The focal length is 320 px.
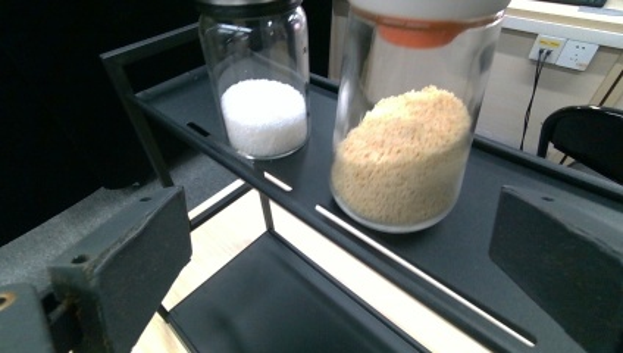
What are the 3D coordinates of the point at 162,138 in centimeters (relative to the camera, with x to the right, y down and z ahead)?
(-65.9, -16.5, 141.3)

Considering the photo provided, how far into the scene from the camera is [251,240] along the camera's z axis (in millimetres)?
522

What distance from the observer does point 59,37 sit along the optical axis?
3.196 ft

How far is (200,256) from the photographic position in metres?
0.501

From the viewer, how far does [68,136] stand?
3.665 feet

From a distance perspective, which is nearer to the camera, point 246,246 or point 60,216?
point 246,246

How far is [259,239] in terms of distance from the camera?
0.514 m

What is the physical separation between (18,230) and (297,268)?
4.119 ft

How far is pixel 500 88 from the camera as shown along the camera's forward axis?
1.827m

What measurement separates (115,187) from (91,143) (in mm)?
233

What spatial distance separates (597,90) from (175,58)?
1.995 metres

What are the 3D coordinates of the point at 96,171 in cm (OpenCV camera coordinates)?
(-84.4, -1.9, 124.7)

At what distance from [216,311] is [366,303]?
0.201 m

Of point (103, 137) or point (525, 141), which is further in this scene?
point (525, 141)

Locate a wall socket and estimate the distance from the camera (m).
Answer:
[564, 49], 1.551 m

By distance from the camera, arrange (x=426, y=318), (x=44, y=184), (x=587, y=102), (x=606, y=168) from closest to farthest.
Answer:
(x=426, y=318) → (x=606, y=168) → (x=44, y=184) → (x=587, y=102)

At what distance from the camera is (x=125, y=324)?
0.064 metres

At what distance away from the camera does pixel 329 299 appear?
43.5cm
